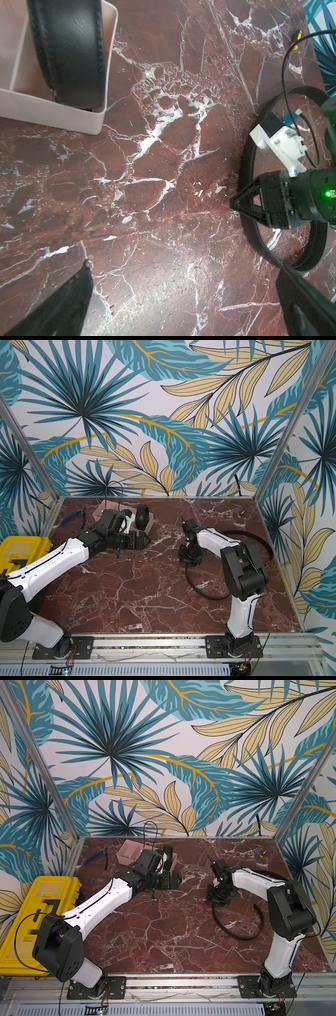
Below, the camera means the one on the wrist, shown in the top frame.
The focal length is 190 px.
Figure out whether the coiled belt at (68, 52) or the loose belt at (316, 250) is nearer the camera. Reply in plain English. Closer: the coiled belt
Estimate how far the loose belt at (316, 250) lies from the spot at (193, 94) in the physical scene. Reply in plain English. Just about 40.2 cm.
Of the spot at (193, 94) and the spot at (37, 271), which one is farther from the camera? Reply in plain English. That would be the spot at (193, 94).
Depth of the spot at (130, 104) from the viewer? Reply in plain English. Its depth is about 27.4 cm.
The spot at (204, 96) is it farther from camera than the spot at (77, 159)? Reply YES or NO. YES
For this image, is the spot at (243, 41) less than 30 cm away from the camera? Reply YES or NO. NO
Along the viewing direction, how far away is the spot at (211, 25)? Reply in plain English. It's about 35.7 cm away.
